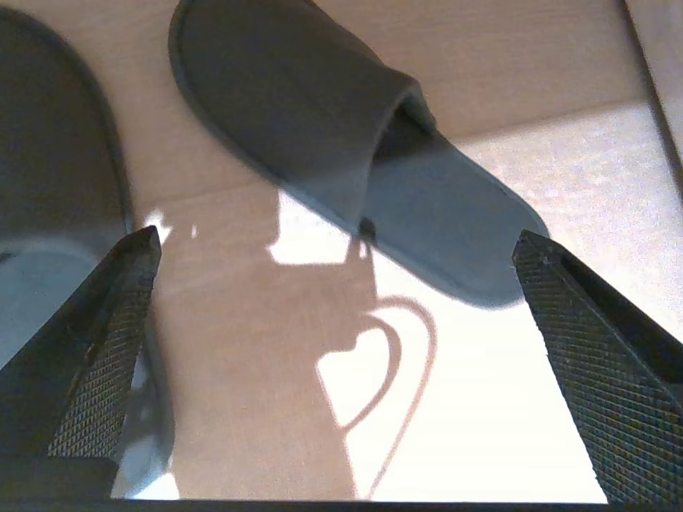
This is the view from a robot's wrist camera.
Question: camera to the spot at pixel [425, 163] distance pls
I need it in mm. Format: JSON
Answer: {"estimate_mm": 271}

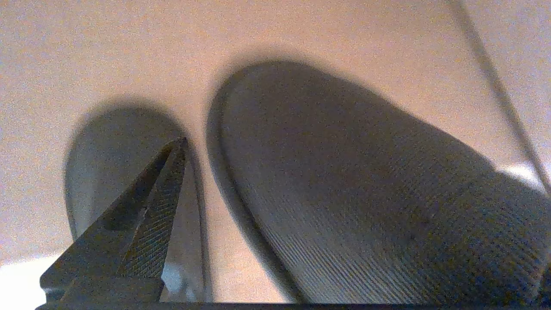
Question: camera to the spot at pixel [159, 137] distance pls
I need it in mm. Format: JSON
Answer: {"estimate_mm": 237}

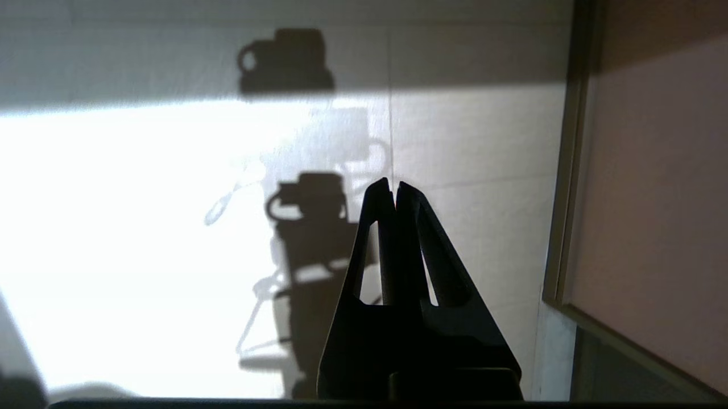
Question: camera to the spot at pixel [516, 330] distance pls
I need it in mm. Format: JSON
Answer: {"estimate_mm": 541}

